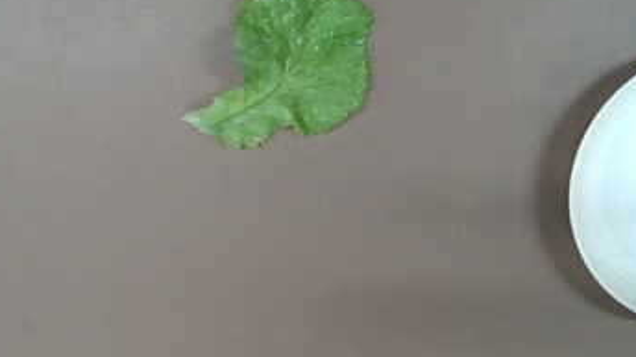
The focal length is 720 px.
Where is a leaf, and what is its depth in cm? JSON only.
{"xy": [304, 28], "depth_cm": 57.5}
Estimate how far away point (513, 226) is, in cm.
60.1
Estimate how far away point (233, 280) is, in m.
0.62
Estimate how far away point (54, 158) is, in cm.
61.3
